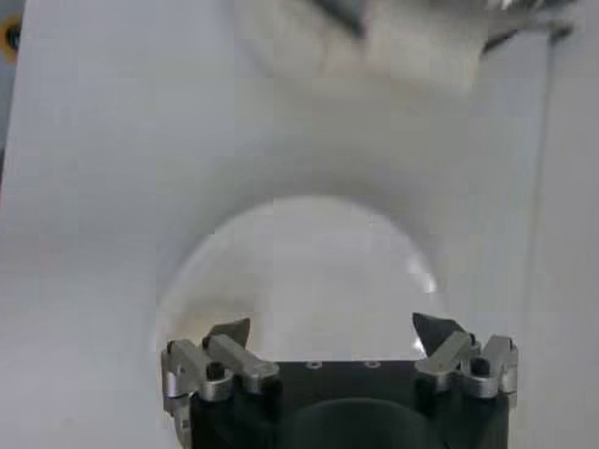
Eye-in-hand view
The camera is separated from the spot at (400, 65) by 10.0 inches.
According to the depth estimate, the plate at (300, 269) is 16.8 inches from the camera.
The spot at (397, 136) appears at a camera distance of 18.3 inches.
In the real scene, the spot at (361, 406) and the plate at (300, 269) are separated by 11.4 inches, point to point.
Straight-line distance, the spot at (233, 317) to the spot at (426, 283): 8.7 inches.
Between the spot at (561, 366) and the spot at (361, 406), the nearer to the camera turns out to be the spot at (361, 406).
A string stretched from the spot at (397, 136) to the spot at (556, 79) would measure 10.2 inches.
